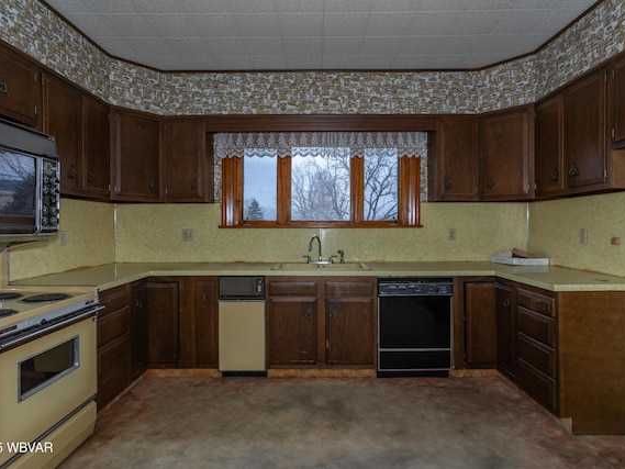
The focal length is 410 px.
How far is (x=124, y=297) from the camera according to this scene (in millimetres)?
2959

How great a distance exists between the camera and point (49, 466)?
2.04m

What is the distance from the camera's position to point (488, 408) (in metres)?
2.82

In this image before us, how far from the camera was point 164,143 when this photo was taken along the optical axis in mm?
3670

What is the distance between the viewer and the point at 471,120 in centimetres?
364

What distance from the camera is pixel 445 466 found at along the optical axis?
7.02 feet

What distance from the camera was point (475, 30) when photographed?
3052 mm

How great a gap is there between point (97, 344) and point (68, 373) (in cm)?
43

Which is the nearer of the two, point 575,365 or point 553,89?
point 575,365

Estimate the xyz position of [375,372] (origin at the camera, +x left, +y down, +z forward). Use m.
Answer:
(-0.52, 1.15, 3.38)

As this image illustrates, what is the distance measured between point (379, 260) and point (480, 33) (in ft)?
6.80

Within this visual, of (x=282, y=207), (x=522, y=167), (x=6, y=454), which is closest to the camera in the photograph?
(x=6, y=454)

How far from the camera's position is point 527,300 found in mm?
2842

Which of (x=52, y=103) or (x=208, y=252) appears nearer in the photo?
(x=52, y=103)

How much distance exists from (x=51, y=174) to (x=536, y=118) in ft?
11.4

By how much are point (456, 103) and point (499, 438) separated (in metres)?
2.79

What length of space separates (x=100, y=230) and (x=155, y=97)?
131 centimetres

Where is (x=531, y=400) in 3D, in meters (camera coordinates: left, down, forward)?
(-1.56, 1.18, 2.90)

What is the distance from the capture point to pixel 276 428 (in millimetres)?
2544

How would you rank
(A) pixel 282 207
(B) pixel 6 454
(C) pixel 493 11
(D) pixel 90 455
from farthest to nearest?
1. (A) pixel 282 207
2. (C) pixel 493 11
3. (D) pixel 90 455
4. (B) pixel 6 454

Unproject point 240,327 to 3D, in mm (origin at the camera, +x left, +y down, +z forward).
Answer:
(598, 770, 3368)

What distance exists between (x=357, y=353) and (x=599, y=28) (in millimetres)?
2886
